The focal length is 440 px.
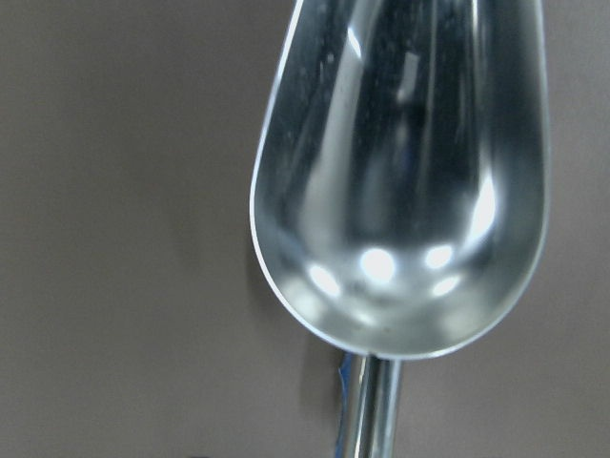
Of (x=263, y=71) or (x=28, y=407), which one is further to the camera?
(x=28, y=407)

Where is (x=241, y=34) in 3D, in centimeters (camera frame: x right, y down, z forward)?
(-2.5, -7.5, 17.1)

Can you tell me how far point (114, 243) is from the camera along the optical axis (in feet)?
0.628

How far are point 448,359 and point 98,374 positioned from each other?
16.4 cm

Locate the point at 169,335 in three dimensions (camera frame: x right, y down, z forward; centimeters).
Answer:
(-6.3, 4.9, 20.2)

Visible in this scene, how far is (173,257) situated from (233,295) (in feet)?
0.102

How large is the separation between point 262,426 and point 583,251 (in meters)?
0.167

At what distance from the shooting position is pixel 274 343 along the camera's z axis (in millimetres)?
203

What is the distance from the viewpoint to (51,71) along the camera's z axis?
174 mm

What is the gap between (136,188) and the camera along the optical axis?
18.6 centimetres

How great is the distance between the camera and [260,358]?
204 mm

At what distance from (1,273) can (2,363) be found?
0.045 metres

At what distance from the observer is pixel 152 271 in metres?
0.195

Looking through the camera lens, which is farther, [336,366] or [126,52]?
[336,366]

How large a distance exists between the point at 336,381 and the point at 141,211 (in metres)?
0.117

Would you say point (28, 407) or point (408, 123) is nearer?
point (408, 123)

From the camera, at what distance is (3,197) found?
18.6cm

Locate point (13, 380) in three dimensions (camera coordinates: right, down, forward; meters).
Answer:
(-0.138, 0.072, 0.207)

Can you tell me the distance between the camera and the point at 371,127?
0.552ft

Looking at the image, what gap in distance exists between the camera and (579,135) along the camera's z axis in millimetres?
180

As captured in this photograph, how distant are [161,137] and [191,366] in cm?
10.5
